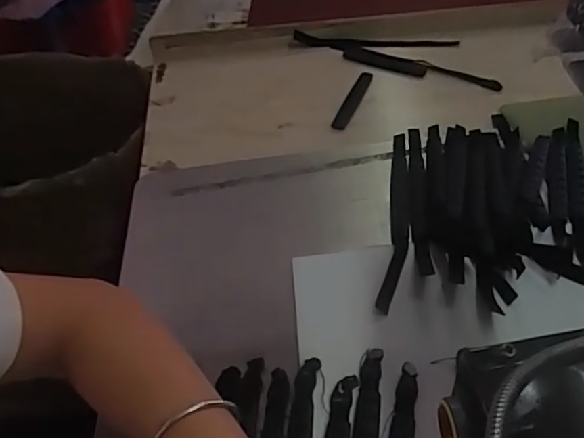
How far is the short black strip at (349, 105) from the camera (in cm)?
64.1
